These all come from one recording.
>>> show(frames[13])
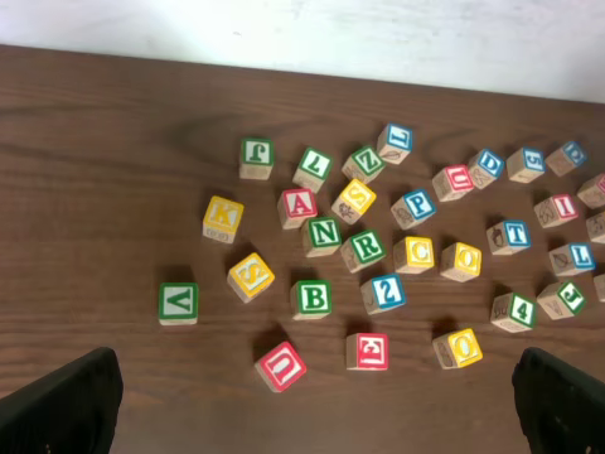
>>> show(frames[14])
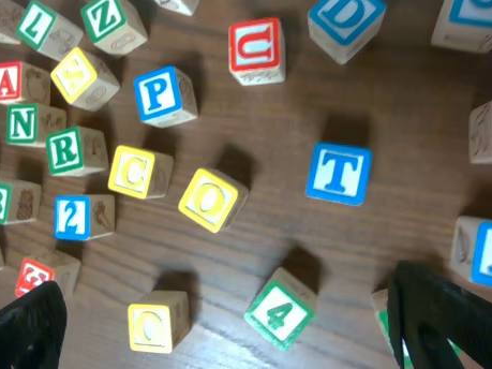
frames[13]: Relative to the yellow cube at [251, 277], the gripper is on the right.
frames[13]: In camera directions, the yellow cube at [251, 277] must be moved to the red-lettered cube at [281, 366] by 2.8 centimetres right, 7.1 centimetres down and 2.1 centimetres back.
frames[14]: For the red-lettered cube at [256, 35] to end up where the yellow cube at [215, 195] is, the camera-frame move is 2.4 centimetres left, 9.4 centimetres down and 0.5 centimetres forward.
